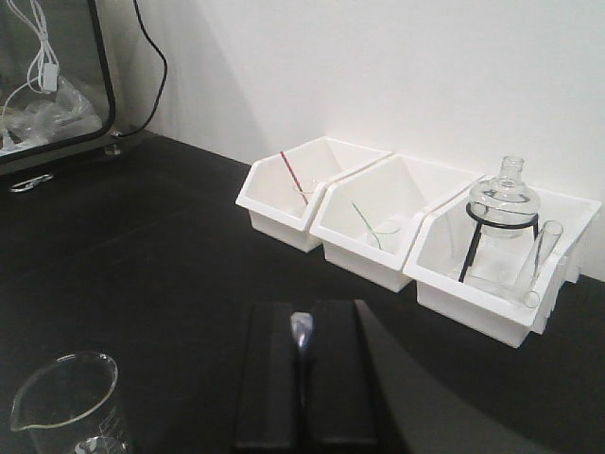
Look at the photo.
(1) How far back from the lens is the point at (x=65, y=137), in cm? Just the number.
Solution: 107.3
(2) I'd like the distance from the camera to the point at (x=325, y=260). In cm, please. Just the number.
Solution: 70.3
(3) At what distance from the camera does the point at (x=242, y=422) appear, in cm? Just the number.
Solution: 7.5
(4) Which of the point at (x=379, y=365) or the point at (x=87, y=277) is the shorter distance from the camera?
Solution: point at (x=379, y=365)
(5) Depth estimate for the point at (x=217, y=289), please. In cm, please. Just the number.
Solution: 64.5
